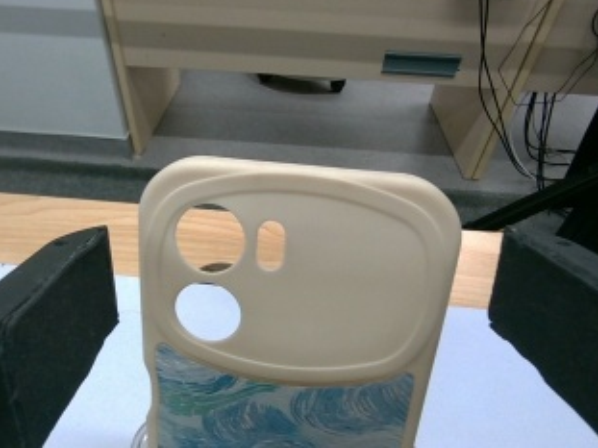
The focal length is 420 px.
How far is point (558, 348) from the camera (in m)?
0.072
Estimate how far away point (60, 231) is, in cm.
34.2
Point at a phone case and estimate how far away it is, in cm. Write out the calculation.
Position in the image: (295, 295)
Opposite edges: (141, 301), (447, 301)
Apparent size = 447 − 141 = 306 px
True size ≈ 8.0 cm
Depth = focal length × true size ÷ apparent size = 420 × 8.0 ÷ 306 = 11.0 cm
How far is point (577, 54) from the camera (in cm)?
112.5
